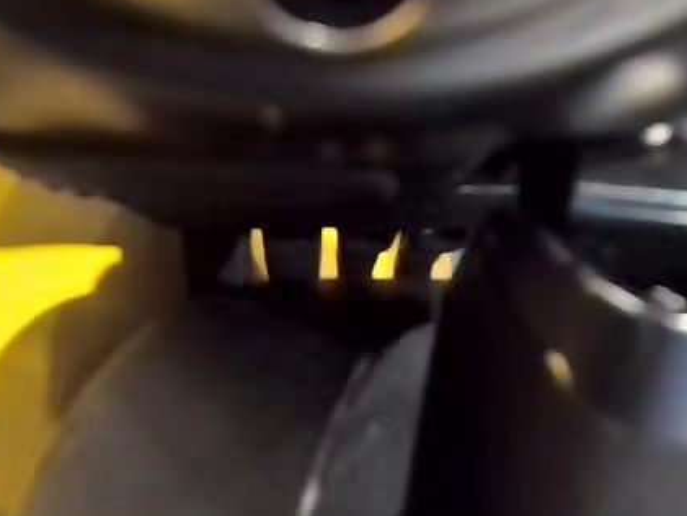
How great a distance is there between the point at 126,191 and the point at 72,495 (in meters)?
0.045

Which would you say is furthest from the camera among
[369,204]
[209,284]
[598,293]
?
[209,284]

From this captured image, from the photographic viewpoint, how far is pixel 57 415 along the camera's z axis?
0.294 ft

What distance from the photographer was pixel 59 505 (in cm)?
6.6

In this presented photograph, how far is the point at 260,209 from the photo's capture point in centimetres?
7.1

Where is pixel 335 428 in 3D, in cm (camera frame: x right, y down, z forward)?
(-0.1, 2.5, 7.0)

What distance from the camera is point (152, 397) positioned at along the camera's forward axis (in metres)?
0.077

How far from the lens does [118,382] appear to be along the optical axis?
8.0cm

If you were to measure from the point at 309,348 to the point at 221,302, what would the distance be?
0.021 m

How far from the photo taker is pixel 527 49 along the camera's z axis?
0.157 feet

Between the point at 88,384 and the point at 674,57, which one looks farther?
the point at 88,384

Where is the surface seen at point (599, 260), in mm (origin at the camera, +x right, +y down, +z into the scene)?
(30, 1, 60)

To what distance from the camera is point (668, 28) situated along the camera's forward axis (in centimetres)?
4.7

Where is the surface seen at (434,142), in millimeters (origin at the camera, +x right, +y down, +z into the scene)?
(10, -12, 56)

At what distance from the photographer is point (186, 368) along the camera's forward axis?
8.0cm

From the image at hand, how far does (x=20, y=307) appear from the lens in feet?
0.287

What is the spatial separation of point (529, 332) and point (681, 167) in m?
0.042

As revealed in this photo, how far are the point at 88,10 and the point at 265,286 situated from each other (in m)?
0.058

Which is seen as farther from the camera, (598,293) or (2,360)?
(2,360)

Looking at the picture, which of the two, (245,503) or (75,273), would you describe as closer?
(245,503)

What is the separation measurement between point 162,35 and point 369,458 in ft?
0.195

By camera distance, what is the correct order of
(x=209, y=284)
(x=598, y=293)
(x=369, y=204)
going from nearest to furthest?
(x=598, y=293) → (x=369, y=204) → (x=209, y=284)
